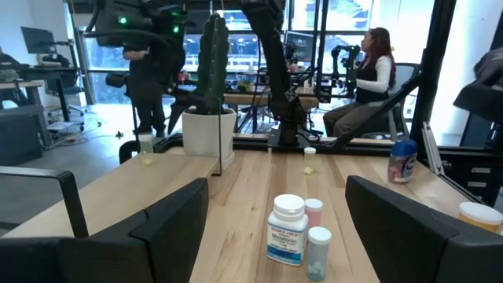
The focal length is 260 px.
What size is the white bottle at x=287, y=221 along its longest edge? Tell me briefly.
Answer: close to 9.0 cm
The white bottle at x=287, y=221 width? Tell me briefly.
Answer: 4.9 cm
